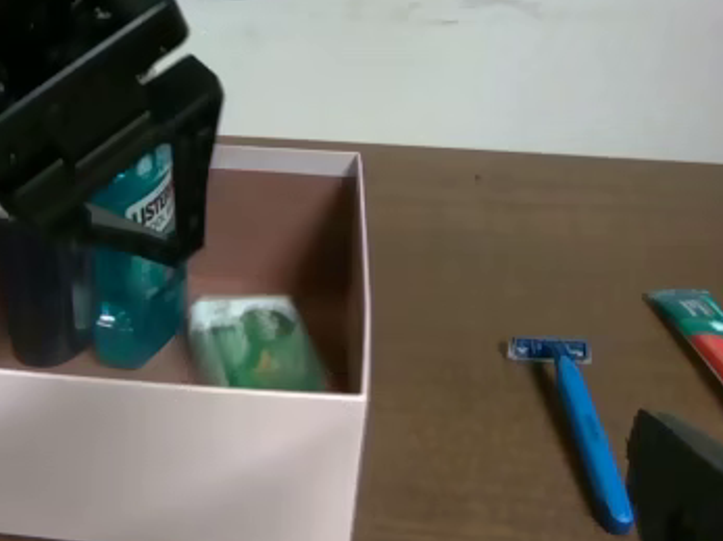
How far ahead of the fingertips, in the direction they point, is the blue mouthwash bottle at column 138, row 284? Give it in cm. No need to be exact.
22 cm.
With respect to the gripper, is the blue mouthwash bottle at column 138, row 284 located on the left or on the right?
Left.
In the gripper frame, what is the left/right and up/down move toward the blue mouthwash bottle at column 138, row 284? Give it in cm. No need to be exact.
Left 7 cm, down 10 cm.
